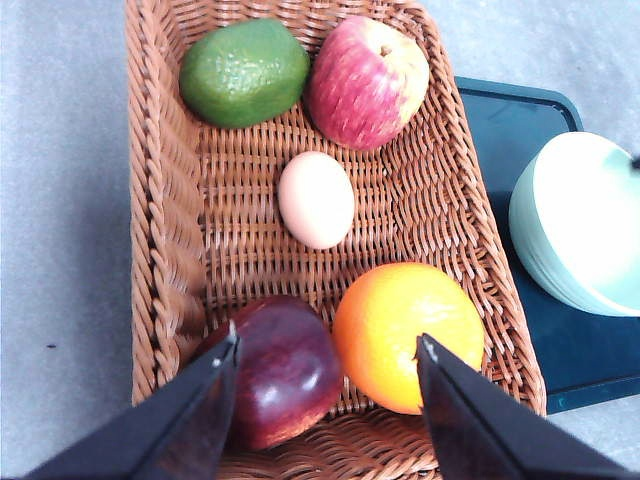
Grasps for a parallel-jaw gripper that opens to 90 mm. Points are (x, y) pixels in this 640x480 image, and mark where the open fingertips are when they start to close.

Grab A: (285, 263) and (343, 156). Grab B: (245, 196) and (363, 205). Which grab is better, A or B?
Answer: B

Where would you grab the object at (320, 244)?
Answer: [[238, 201], [370, 213]]

